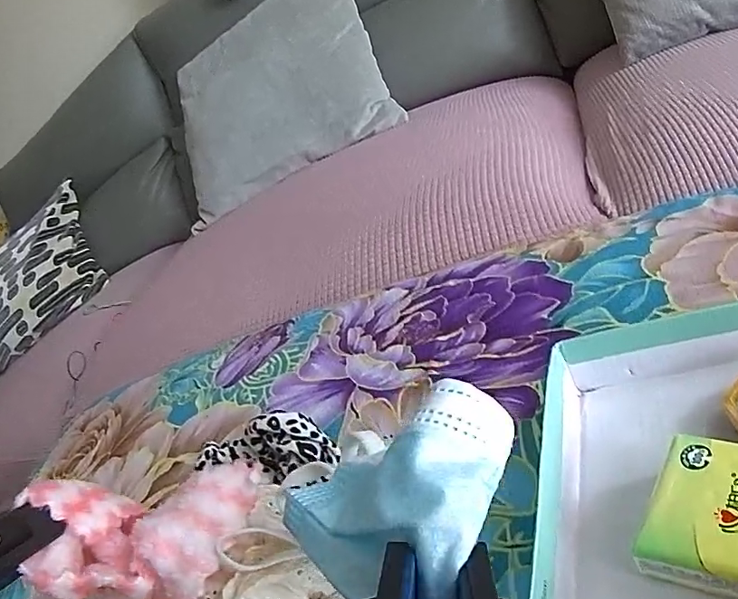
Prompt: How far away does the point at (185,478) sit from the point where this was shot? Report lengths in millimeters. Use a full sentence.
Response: In this image, the depth of the point at (185,478) is roughly 359 millimetres.

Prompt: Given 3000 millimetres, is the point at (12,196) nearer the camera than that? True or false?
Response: true

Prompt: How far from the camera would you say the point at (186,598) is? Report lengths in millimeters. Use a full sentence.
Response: In this image, the depth of the point at (186,598) is roughly 195 millimetres.

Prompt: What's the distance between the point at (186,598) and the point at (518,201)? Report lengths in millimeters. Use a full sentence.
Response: The real-world distance between the point at (186,598) and the point at (518,201) is approximately 387 millimetres.

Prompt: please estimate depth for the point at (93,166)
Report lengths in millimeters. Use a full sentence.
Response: The point at (93,166) has a depth from the camera of 1279 millimetres.

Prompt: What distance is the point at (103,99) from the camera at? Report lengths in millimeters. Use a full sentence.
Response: The distance from the camera to the point at (103,99) is 1229 millimetres.

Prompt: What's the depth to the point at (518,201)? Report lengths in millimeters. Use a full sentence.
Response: Judging by eye, the point at (518,201) is 456 millimetres from the camera.

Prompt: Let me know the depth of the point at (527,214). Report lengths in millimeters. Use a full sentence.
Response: From the lens, the point at (527,214) is about 438 millimetres away.

